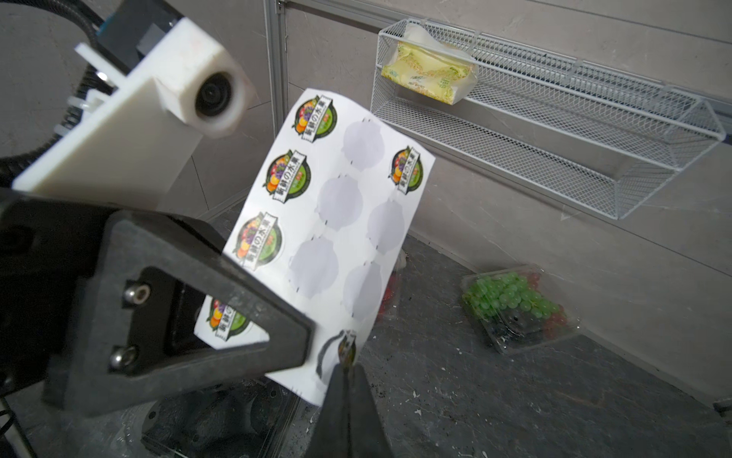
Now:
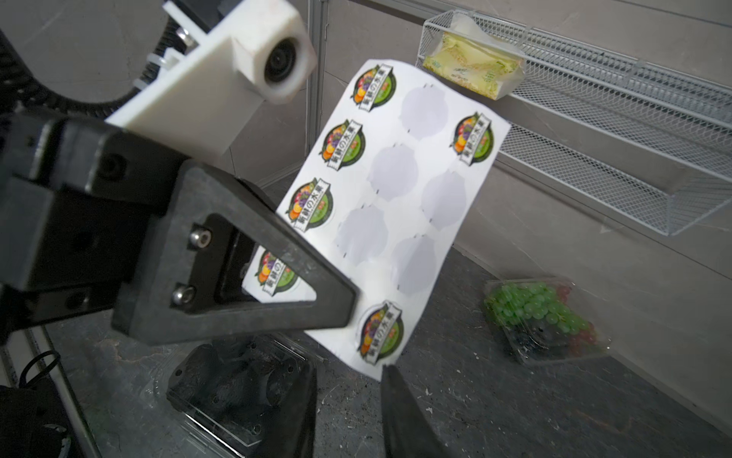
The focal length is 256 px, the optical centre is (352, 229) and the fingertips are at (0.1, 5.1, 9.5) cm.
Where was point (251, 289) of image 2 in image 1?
[203, 336]
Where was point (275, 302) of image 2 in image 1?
[229, 348]
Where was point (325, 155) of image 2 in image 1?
[269, 188]
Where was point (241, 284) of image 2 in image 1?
[193, 331]
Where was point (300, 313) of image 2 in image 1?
[254, 358]
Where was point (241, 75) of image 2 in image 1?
[171, 114]
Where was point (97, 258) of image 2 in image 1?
[14, 334]
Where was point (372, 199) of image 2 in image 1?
[321, 230]
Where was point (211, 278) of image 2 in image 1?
[157, 331]
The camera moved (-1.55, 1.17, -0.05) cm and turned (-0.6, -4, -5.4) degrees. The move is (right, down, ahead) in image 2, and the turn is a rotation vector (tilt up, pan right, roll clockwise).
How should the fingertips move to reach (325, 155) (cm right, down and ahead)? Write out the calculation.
Match in image 1: (269, 188)
Lens distortion: small
With the camera's turn undone = (269, 188) rotated by (0.6, 4, 5.4) degrees = (292, 179)
Parallax in x = 292 − 325 = -33 px
Pixels from centre = 292 − 352 = -60 px
Depth = (focal length × move right − pixels from centre × move ahead) / parallax = (256 × (-1.55) − (-60) × (-0.05)) / (-33) = (-396.8 − 3) / (-33) = -399.8 / (-33) = 12.1 cm
Right of the camera ≈ -1.3 cm
Down from the camera ≈ -3.2 cm
From the fingertips = (right, down, depth) − fingertips = (-1.3, -3.2, 12.1) − (0.1, 5.1, 9.5) = (-1.4, -8.3, 2.6) cm
Would the fingertips close on that exact spot? no
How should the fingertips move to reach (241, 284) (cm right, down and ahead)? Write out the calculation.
Match in image 1: (193, 331)
Lens distortion: small
With the camera's turn undone = (193, 331) rotated by (0.6, 4, 5.4) degrees = (209, 310)
Parallax in x = 209 − 241 = -32 px
Pixels from centre = 209 − 352 = -143 px
Depth = (focal length × move right − pixels from centre × move ahead) / parallax = (256 × (-1.55) − (-143) × (-0.05)) / (-32) = (-396.8 − 7.15) / (-32) = -403.95 / (-32) = 12.6 cm
Right of the camera ≈ -5.5 cm
Down from the camera ≈ 2.5 cm
From the fingertips = (right, down, depth) − fingertips = (-5.5, 2.5, 12.6) − (0.1, 5.1, 9.5) = (-5.6, -2.6, 3.1) cm
Would the fingertips close on that exact spot? no
